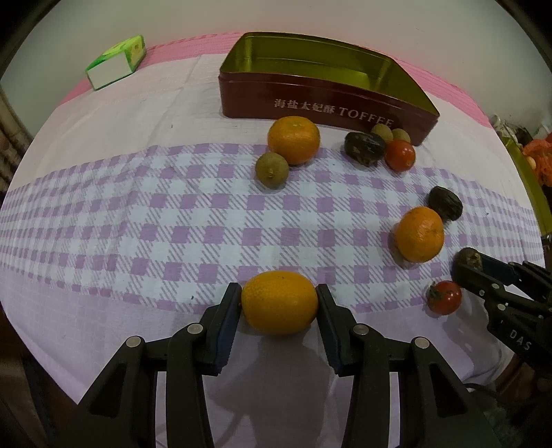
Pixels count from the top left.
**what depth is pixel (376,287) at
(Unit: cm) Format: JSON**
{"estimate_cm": 13.3}

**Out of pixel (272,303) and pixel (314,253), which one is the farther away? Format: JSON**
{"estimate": "pixel (314,253)"}

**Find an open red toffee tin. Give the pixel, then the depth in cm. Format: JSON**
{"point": [311, 86], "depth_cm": 14.6}

